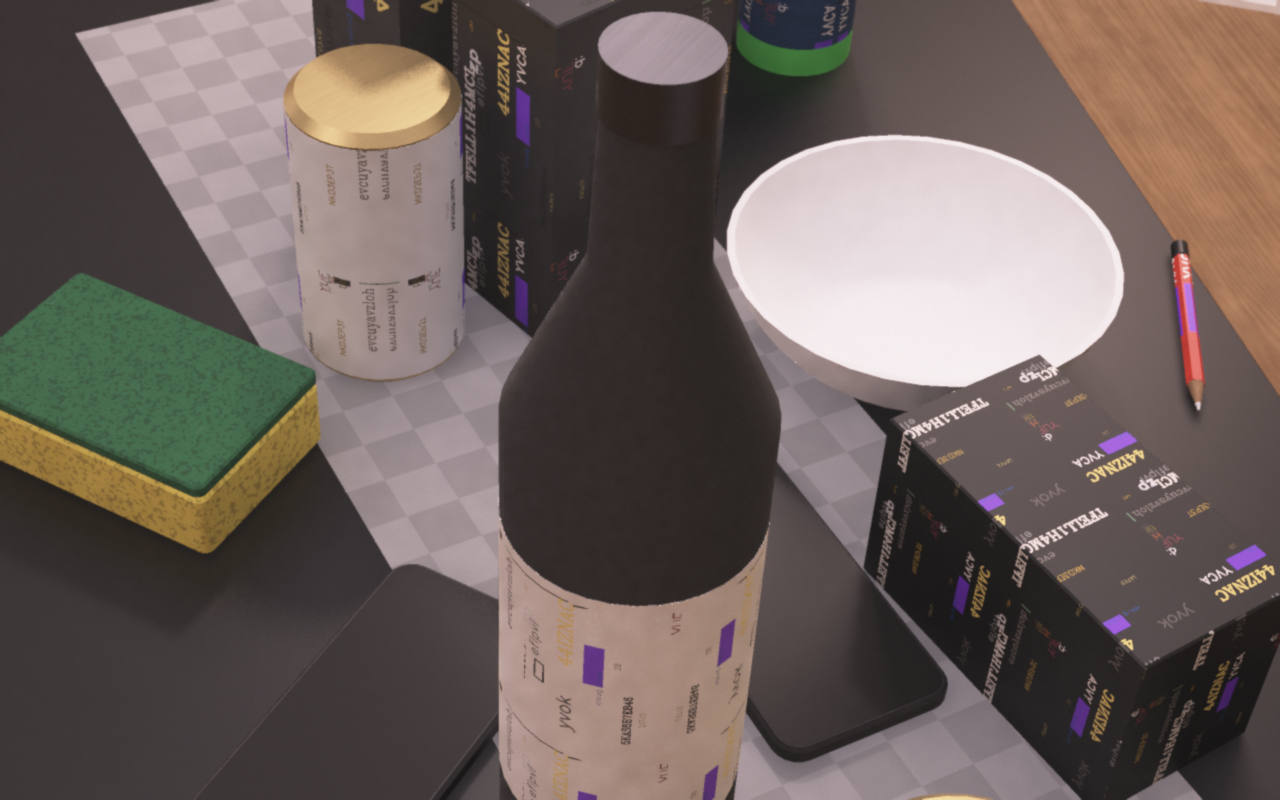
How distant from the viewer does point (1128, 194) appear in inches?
37.33

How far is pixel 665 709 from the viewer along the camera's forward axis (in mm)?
585

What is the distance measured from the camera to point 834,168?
0.886 metres

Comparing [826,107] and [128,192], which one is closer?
[128,192]

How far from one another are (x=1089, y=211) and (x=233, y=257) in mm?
361

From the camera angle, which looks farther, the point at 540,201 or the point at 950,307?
the point at 950,307

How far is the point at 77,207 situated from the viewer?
2.974 ft

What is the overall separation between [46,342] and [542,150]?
20.2cm

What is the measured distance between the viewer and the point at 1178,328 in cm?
88.0

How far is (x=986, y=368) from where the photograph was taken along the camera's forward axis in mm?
849

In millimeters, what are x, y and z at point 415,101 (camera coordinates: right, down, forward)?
(-83, -110, 766)

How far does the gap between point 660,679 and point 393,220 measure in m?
0.264

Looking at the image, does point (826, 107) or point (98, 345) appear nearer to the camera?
point (98, 345)

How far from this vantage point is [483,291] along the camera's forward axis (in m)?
0.870

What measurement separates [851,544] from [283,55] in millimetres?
400

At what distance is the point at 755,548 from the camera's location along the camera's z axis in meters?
0.565

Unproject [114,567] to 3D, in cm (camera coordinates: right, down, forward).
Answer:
(-19.1, 6.1, 75.4)
